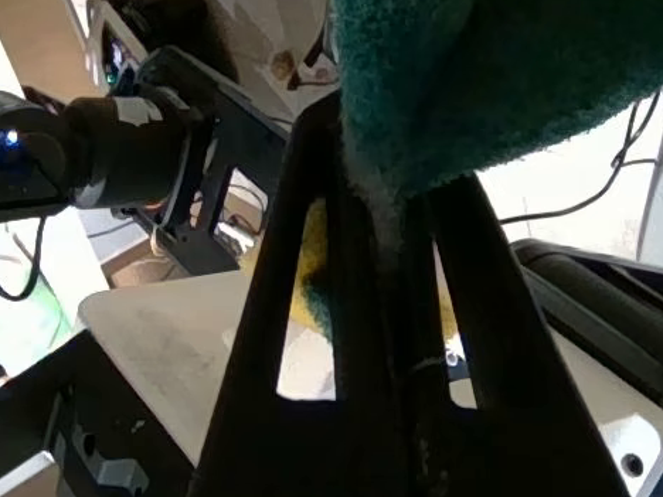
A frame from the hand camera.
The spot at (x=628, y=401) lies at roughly 463 mm from the camera.
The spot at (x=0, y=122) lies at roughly 596 mm from the camera.
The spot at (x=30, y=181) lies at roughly 619 mm from the camera.
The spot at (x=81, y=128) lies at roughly 649 mm from the camera.
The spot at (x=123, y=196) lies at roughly 674 mm from the camera.
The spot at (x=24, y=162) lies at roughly 613 mm from the camera.
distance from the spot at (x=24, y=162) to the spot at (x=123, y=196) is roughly 84 mm
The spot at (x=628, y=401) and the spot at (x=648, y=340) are 106 mm apart.
